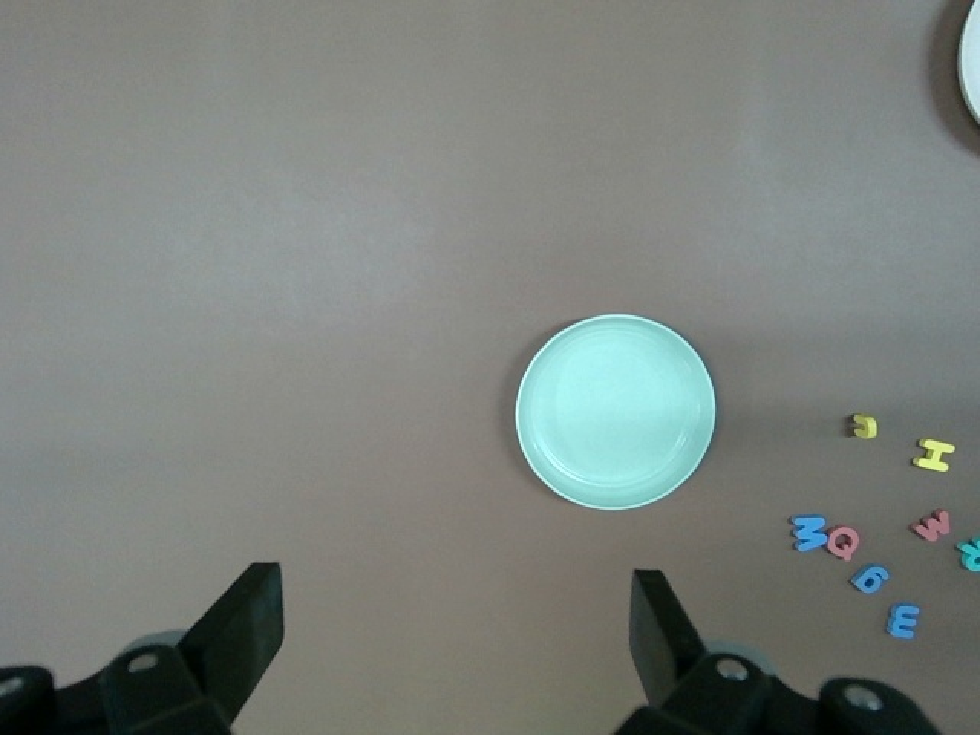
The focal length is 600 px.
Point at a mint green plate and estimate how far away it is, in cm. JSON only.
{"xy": [617, 394], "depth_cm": 61.3}
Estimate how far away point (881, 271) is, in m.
0.59
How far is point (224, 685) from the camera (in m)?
0.12
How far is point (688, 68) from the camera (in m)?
0.57
